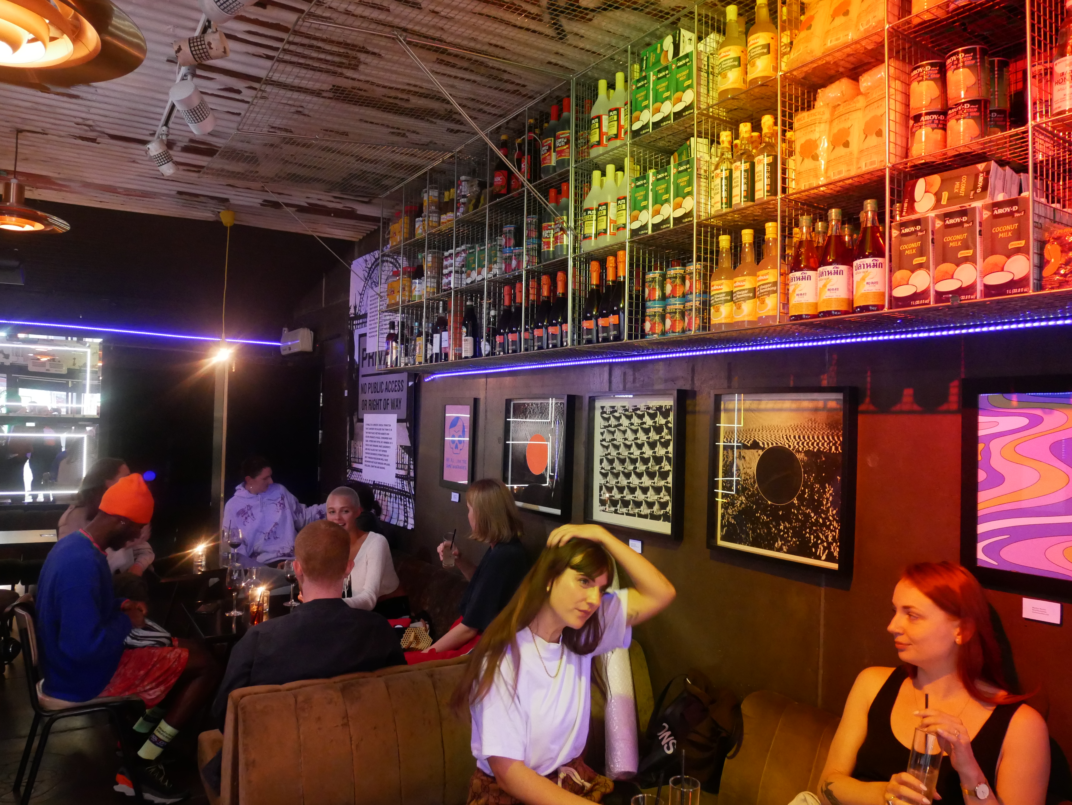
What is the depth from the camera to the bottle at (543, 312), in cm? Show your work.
Edges: (546, 274), (539, 350)
Actual size across the line of sight ≈ 30.2 cm
Size in the image = √((546 − 539)² + (350 − 274)²) = 76 px
Focal length ≈ 740 px
Distance from the camera = focal length × actual size / size in the image = 740 × 30.2 / 76 = 294.1 cm
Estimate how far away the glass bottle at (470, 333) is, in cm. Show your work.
Edges: (470, 301), (470, 358)
Actual size across the line of sight ≈ 26.1 cm
Size in the image = 358 − 301 = 57 px
Distance from the camera = focal length × actual size / size in the image = 740 × 26.1 / 57 = 338.8 cm
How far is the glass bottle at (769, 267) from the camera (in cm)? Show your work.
Edges: (771, 221), (771, 324)
Actual size across the line of sight ≈ 28.1 cm
Size in the image = 324 − 221 = 103 px
Distance from the camera = focal length × actual size / size in the image = 740 × 28.1 / 103 = 201.9 cm
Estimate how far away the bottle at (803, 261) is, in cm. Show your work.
Edges: (805, 215), (802, 320)
Actual size across the line of sight ≈ 27.5 cm
Size in the image = √((805 − 802)² + (320 − 215)²) = 105 px
Distance from the camera = focal length × actual size / size in the image = 740 × 27.5 / 105 = 193.8 cm
